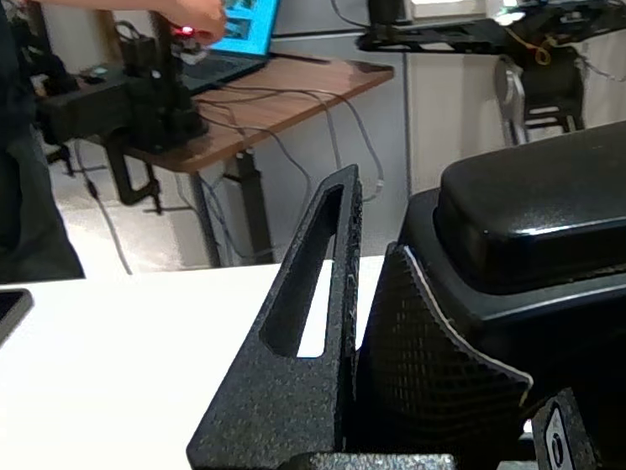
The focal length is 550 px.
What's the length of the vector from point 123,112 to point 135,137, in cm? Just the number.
4.4
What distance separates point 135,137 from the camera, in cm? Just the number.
81.6
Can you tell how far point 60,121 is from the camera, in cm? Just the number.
72.3
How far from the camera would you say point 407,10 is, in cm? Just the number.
120.9
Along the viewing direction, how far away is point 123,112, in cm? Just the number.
78.3
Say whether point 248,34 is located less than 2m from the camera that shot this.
yes
